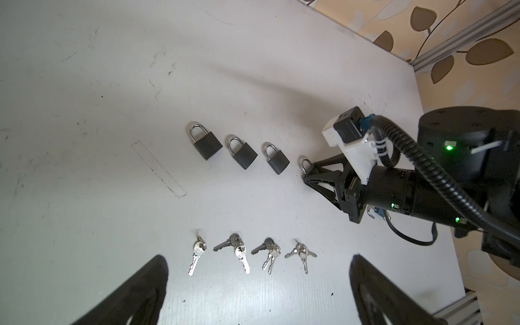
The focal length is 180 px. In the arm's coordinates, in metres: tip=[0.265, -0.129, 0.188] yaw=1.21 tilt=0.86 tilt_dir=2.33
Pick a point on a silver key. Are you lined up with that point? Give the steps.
Silver key: at (199, 248)
Going straight down, the gripper lands at: (198, 238)
Error right in the picture ~ 0.003 m
Error up in the picture ~ -0.013 m
Picture right, in the arm's axes = (cos(yaw), sin(yaw)) = (cos(1.21), sin(1.21)) = (0.353, 0.936)
Picture up, in the arm's axes = (-sin(yaw), cos(yaw)) = (-0.936, 0.353)
Move = error right * picture right + error up * picture up = 0.003 * (0.353, 0.936) + (-0.013) * (-0.936, 0.353) = (0.013, -0.002) m
New position = tip + move = (0.265, -0.129) + (0.013, -0.002) = (0.278, -0.131) m
Distance to move = sqrt(0.013**2 + (-0.002)**2) = 0.013 m
Lined up (within 0.02 m)? 0.013 < 0.02, so yes
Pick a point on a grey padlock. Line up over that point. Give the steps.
Grey padlock: at (279, 161)
Going straight down, the gripper lands at: (198, 238)
Error right in the picture ~ 0.123 m
Error up in the picture ~ 0.111 m
Picture right, in the arm's axes = (cos(yaw), sin(yaw)) = (cos(1.21), sin(1.21)) = (0.353, 0.936)
Picture up, in the arm's axes = (-sin(yaw), cos(yaw)) = (-0.936, 0.353)
Move = error right * picture right + error up * picture up = 0.123 * (0.353, 0.936) + 0.111 * (-0.936, 0.353) = (-0.060, 0.154) m
New position = tip + move = (0.265, -0.129) + (-0.060, 0.154) = (0.205, 0.025) m
Distance to move = sqrt((-0.060)**2 + 0.154**2) = 0.165 m
Lined up before the move (within 0.02 m)? 0.165 >= 0.02, so no
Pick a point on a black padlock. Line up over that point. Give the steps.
Black padlock: at (208, 145)
Going straight down, the gripper lands at: (198, 238)
Error right in the picture ~ 0.002 m
Error up in the picture ~ 0.120 m
Picture right, in the arm's axes = (cos(yaw), sin(yaw)) = (cos(1.21), sin(1.21)) = (0.353, 0.936)
Picture up, in the arm's axes = (-sin(yaw), cos(yaw)) = (-0.936, 0.353)
Move = error right * picture right + error up * picture up = 0.002 * (0.353, 0.936) + 0.120 * (-0.936, 0.353) = (-0.112, 0.044) m
New position = tip + move = (0.265, -0.129) + (-0.112, 0.044) = (0.153, -0.085) m
Distance to move = sqrt((-0.112)**2 + 0.044**2) = 0.120 m
Lined up before the move (within 0.02 m)? 0.120 >= 0.02, so no
